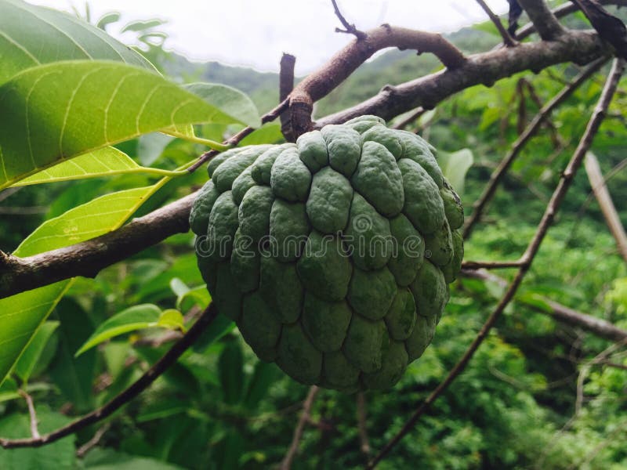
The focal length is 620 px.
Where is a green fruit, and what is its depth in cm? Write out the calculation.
Pixel: (331, 250)
Opposite edges: (222, 153), (429, 339)
Size in the image = √((429 - 222)² + (339 - 153)²) = 278 px
True size ≈ 7.4 cm
Depth = focal length · true size / size in the image = 620 · 7.4 / 278 = 16.5 cm
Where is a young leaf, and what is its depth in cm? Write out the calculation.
Pixel: (92, 167)
Opposite edges: (14, 184), (185, 171)
Size in the image = √((185 - 14)² + (184 - 171)²) = 171 px
True size ≈ 4.7 cm
Depth = focal length · true size / size in the image = 620 · 4.7 / 171 = 17.0 cm
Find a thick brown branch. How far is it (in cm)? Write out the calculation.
Pixel: (476, 76)
Opposite edges: (316, 123), (598, 38)
Size in the image = √((598 - 316)² + (123 - 38)²) = 295 px
True size ≈ 11.0 cm
Depth = focal length · true size / size in the image = 620 · 11.0 / 295 = 23.1 cm
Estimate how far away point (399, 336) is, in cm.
17.0
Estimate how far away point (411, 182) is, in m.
0.167
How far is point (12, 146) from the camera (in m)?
0.145
